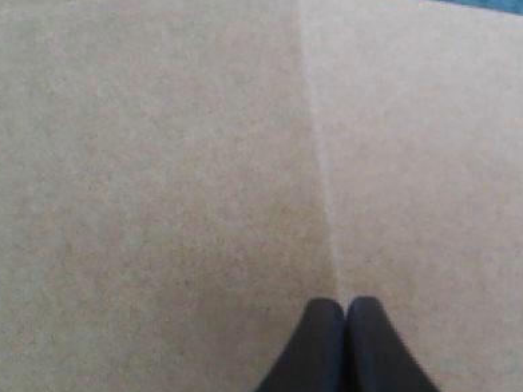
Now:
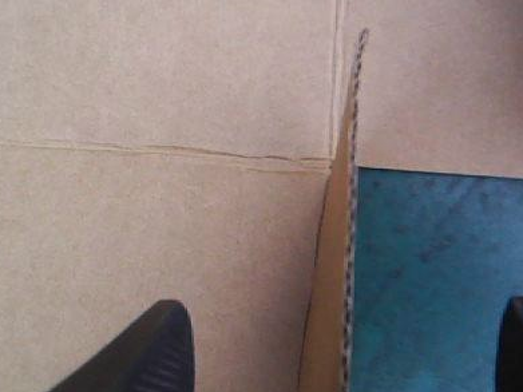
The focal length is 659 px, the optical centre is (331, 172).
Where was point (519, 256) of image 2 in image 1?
out of view
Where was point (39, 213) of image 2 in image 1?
out of view
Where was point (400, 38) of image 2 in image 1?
out of view
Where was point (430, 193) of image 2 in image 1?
out of view
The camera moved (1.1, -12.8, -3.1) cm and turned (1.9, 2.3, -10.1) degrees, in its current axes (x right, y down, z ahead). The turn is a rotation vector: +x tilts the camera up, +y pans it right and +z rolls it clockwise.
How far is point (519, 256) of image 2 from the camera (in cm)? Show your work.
Same point in image 1: out of view, so can't triangulate
Depth by eye ≈ 20.3 cm
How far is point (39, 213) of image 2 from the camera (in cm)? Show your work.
Same point in image 1: out of view, so can't triangulate
Depth by eye ≈ 22.2 cm
